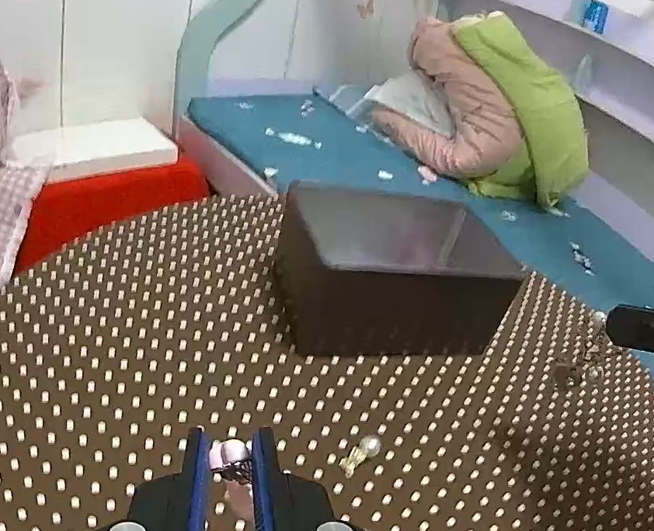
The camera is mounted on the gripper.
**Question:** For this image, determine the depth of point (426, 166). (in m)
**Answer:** ~1.456m

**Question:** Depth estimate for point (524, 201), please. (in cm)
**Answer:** ~146.6cm

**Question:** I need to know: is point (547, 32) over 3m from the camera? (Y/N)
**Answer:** N

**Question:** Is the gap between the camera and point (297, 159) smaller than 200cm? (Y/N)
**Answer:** Y

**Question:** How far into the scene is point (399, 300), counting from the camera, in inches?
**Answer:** ~10.6in

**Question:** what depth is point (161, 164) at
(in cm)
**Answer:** ~123.6cm

